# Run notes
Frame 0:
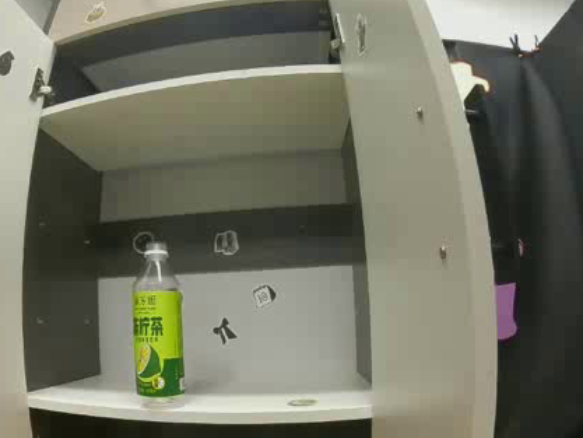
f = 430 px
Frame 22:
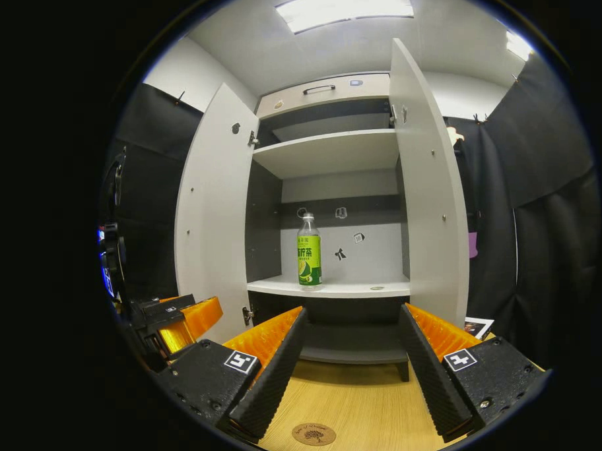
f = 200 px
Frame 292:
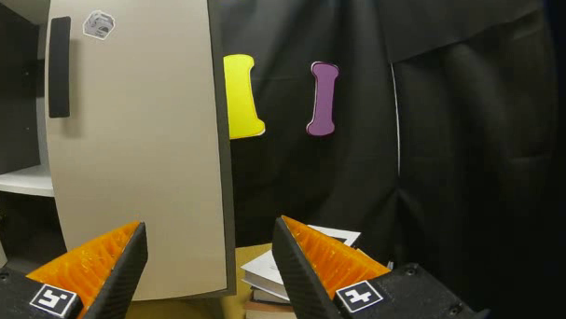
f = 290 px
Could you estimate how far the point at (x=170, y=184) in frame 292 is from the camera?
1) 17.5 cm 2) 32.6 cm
2) 32.6 cm

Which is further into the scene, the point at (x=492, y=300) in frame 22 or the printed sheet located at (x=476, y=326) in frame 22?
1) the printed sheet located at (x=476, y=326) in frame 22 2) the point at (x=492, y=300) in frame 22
2) the point at (x=492, y=300) in frame 22

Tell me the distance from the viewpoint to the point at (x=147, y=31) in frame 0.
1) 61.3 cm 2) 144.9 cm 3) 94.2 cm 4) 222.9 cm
1) 61.3 cm

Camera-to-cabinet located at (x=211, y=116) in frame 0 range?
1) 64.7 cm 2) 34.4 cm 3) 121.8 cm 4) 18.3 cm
1) 64.7 cm

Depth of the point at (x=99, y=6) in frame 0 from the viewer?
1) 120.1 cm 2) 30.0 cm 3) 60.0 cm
3) 60.0 cm

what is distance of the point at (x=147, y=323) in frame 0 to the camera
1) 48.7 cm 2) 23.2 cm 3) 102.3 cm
1) 48.7 cm

